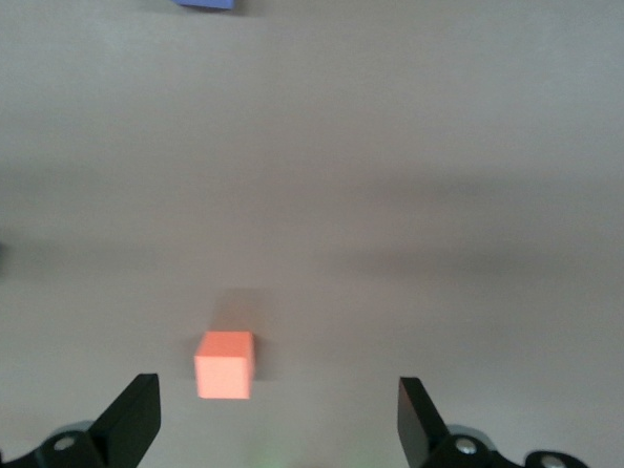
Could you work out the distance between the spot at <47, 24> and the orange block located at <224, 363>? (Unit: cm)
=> 42.6 cm
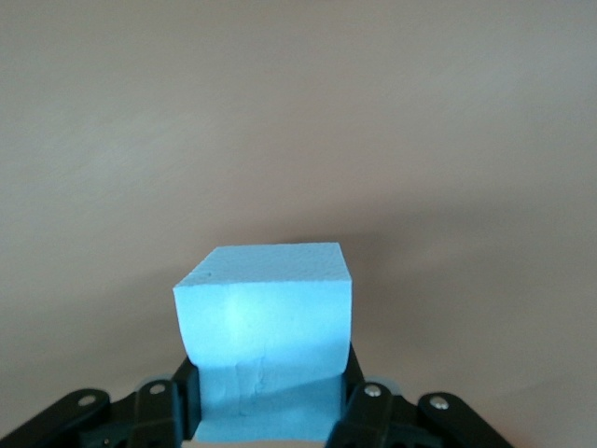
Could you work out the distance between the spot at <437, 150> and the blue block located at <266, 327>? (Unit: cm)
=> 20.0 cm
